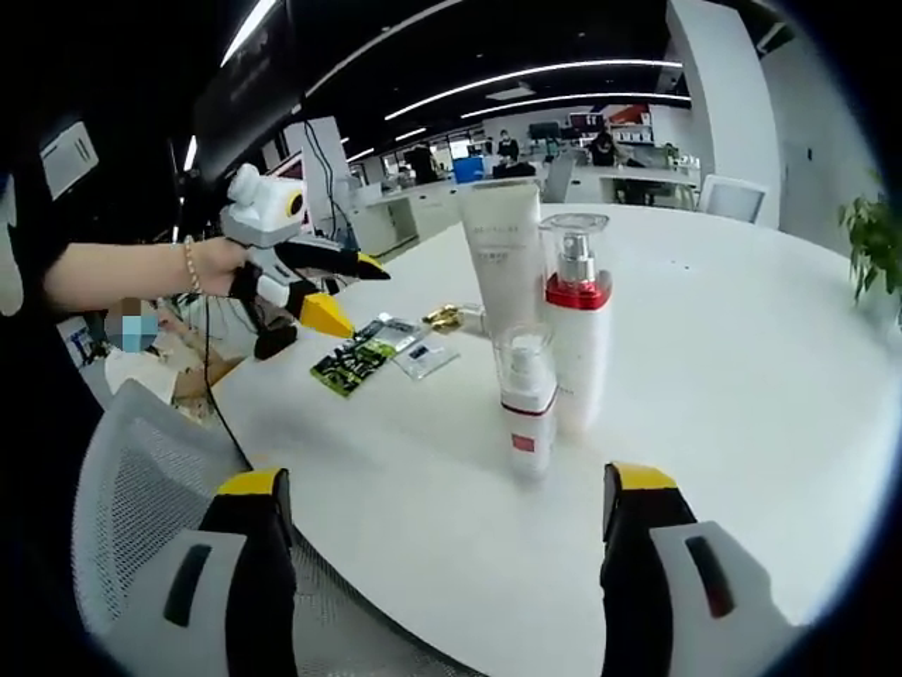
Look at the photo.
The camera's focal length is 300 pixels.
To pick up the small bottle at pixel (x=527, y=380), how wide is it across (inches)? 1.2 in
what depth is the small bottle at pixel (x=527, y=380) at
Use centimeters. 14.8 cm
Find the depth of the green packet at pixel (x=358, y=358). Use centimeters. 40.1 cm
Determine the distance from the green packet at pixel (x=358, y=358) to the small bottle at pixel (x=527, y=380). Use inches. 11.9 in
